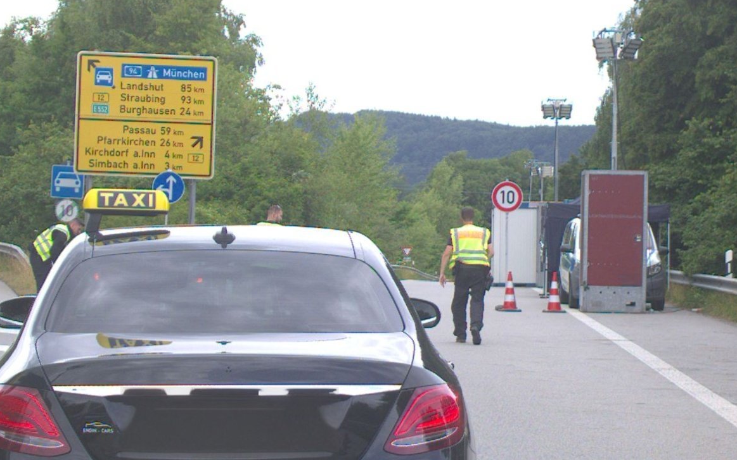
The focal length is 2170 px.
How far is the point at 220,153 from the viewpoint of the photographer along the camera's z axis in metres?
51.9

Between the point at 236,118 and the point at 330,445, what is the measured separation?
180 feet

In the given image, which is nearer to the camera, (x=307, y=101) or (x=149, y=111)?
(x=149, y=111)

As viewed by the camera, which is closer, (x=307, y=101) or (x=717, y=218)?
(x=717, y=218)

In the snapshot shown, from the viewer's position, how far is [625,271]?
41.1 m

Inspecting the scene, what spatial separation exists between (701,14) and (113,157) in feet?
58.1

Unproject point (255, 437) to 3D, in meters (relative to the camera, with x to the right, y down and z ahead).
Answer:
(-0.37, 0.68, 7.18)

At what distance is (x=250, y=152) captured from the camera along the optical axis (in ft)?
208

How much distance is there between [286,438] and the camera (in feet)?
23.6

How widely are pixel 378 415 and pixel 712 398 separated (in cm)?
1257

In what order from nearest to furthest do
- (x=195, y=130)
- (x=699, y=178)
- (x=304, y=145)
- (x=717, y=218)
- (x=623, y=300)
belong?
(x=623, y=300) < (x=717, y=218) < (x=195, y=130) < (x=699, y=178) < (x=304, y=145)

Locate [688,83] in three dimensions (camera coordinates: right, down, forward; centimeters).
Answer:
(896, -409, 6074)

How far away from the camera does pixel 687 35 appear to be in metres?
60.0

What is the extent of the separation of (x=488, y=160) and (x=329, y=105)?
1175 inches

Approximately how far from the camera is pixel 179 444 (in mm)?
7140

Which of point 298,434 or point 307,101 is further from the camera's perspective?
point 307,101

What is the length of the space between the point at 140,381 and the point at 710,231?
41.4 meters

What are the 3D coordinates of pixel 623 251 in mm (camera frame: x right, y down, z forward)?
(4840, 412, 41150)

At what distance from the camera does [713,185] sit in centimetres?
5768

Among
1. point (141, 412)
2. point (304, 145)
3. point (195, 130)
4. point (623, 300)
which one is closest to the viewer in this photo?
point (141, 412)

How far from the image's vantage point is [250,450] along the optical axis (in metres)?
7.11

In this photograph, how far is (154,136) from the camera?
51.7 meters

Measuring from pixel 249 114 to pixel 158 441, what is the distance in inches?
2168
